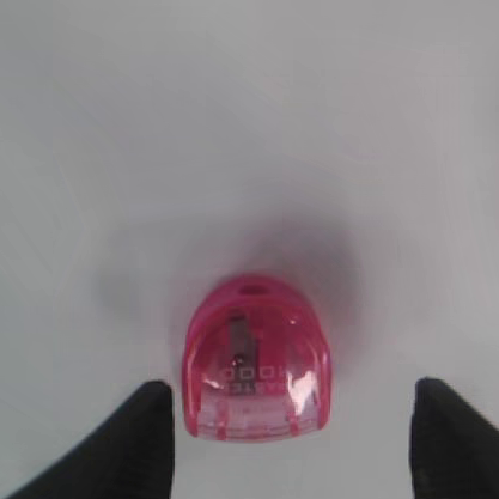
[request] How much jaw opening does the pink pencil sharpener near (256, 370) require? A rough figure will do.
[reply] 4 centimeters
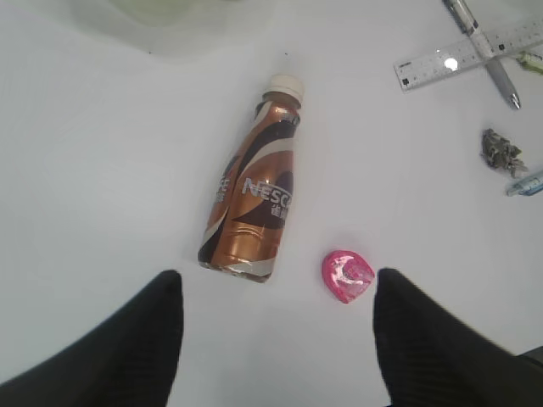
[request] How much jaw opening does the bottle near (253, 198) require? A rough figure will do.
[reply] 5 centimeters
